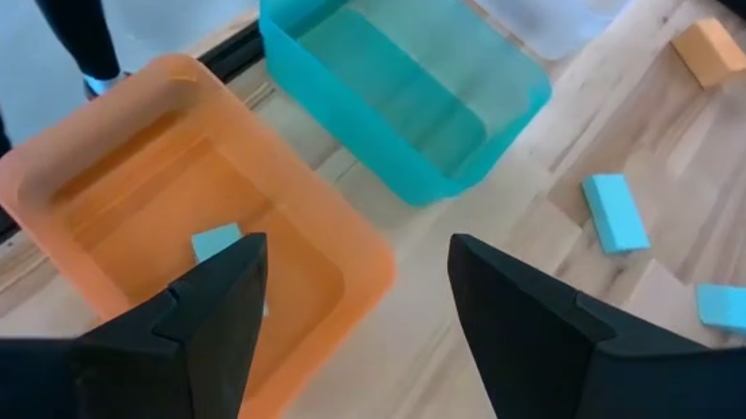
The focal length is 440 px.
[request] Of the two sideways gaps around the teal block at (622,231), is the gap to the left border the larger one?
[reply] yes
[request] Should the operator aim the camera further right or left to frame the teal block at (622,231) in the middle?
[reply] right
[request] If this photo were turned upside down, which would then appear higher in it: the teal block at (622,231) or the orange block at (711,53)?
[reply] the teal block
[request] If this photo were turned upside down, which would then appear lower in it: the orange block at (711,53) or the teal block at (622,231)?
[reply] the orange block
